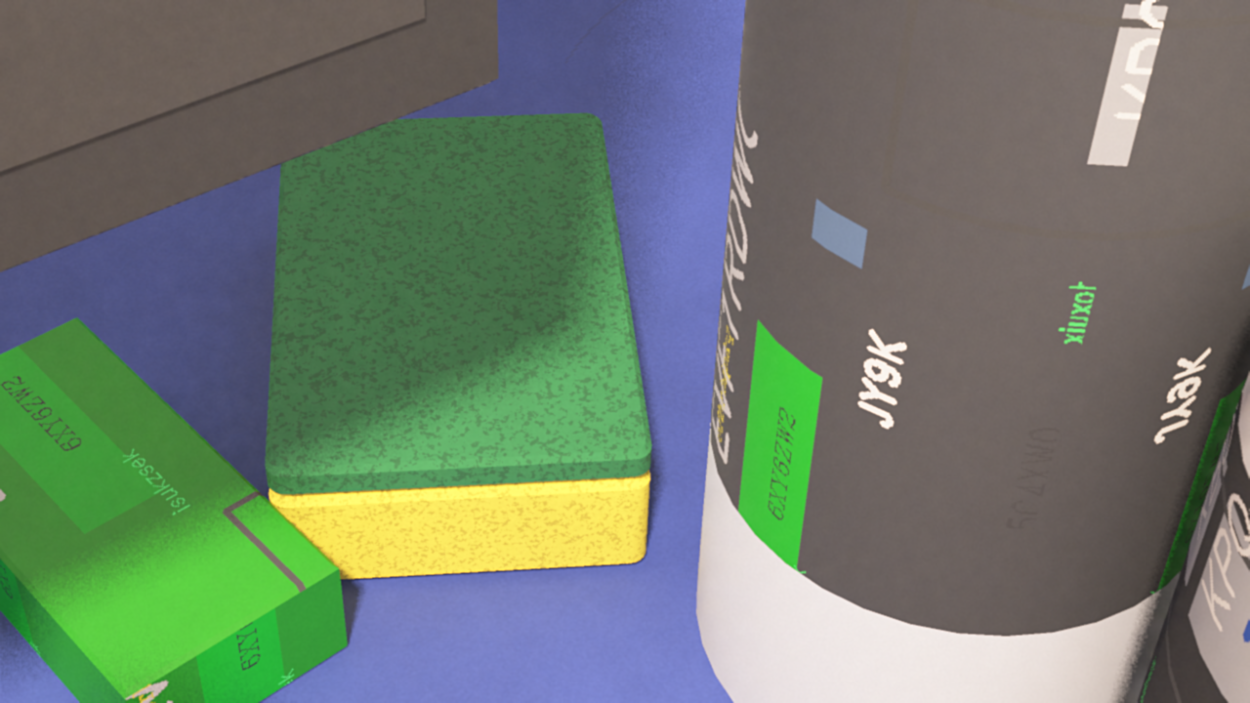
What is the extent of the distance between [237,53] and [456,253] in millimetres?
161

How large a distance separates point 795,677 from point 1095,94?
0.114 meters

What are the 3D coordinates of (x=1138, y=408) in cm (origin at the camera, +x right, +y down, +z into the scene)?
(6.3, 0.7, 23.8)

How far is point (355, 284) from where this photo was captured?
33.4 centimetres

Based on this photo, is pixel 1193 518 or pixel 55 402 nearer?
pixel 1193 518

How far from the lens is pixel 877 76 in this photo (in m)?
0.215

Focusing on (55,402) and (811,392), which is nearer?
(811,392)

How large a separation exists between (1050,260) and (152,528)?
15.1 cm

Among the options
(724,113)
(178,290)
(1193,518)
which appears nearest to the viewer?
(1193,518)

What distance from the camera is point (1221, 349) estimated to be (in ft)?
0.779

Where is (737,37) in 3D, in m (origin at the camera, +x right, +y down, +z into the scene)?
(0.026, -0.072, 0.445)

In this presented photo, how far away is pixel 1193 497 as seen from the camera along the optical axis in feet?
0.853

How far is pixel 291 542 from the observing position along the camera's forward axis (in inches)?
11.80

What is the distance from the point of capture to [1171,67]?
0.664 ft

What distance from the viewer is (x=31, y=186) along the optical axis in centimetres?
17.6

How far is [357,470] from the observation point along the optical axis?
30.2 cm

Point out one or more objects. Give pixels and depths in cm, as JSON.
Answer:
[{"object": "sponge", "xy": [457, 351], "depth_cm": 32.2}]
